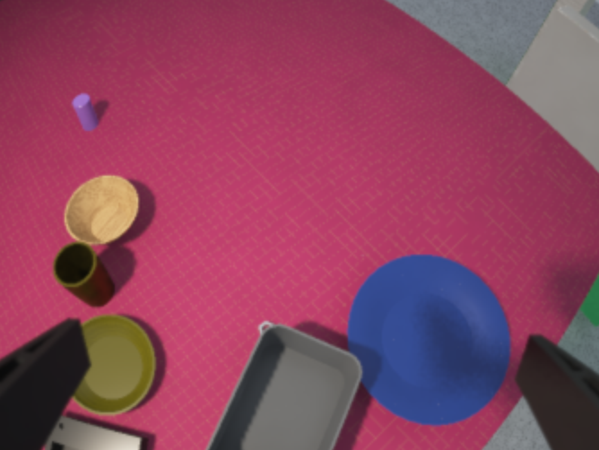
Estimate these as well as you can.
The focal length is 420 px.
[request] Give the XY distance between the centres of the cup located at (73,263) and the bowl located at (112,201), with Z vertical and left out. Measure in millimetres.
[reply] Around 88 millimeters.
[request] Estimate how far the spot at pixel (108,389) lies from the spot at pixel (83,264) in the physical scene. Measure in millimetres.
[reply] Around 144 millimeters.
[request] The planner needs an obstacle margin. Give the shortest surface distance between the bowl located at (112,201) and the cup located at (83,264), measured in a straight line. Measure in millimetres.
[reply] Around 16 millimeters.
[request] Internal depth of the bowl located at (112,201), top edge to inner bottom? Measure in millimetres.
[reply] Around 36 millimeters.
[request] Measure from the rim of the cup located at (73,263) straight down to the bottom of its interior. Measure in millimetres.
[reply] Around 74 millimeters.
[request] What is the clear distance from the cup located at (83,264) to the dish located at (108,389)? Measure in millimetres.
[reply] Around 17 millimeters.
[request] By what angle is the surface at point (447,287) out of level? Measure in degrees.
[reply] Around 22 degrees.
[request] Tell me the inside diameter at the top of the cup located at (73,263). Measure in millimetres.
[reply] Around 46 millimeters.
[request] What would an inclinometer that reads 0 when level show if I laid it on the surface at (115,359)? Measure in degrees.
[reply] Around 0 degrees.
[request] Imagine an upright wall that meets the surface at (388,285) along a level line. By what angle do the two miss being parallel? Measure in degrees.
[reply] Around 66 degrees.
